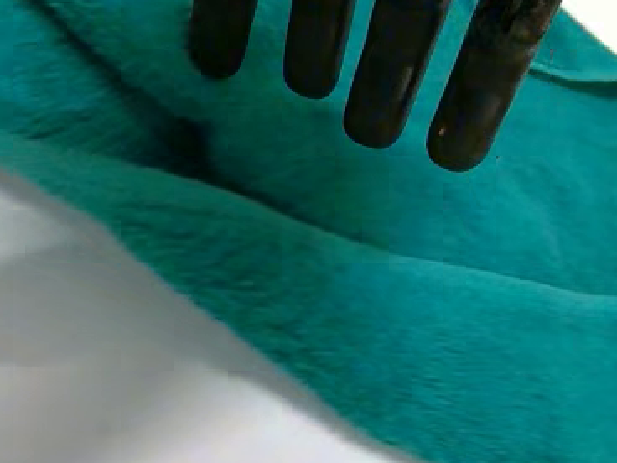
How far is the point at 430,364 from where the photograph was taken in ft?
0.677

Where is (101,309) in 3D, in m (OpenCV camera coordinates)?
(-0.053, 0.020, 0.164)

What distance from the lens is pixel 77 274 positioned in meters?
0.166

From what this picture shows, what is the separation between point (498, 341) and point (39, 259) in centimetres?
15.0

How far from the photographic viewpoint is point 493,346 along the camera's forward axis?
0.744 ft

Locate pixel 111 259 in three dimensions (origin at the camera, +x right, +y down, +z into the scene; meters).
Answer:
(-0.053, 0.007, 0.172)

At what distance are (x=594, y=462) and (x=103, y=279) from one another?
0.553 ft

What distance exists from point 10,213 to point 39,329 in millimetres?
32

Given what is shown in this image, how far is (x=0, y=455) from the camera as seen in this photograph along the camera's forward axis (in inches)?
5.46

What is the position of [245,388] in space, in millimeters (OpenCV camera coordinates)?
(-17, 41, 174)

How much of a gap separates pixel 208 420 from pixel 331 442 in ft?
0.116

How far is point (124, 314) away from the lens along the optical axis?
16.7cm

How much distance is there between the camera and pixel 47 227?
0.167m

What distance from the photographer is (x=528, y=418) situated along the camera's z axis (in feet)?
0.717

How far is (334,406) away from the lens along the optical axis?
184 mm

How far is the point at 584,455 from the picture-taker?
22.5cm
